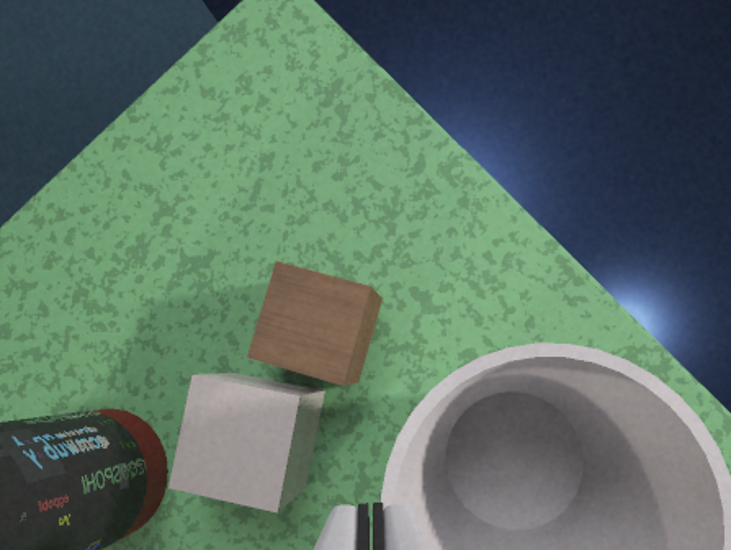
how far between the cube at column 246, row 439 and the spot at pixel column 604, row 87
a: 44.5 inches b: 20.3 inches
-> a
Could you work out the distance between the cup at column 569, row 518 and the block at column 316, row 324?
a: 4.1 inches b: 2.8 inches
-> a
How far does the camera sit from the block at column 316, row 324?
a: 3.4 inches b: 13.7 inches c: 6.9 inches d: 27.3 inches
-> c
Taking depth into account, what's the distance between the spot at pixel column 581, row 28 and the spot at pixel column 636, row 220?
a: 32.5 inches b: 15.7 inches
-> b
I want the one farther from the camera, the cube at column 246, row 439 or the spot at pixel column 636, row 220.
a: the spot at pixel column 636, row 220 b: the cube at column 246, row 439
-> a
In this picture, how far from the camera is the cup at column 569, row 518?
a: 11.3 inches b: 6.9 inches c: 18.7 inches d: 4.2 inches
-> b
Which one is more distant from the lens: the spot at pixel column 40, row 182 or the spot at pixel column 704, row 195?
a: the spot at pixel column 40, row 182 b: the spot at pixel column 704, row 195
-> b
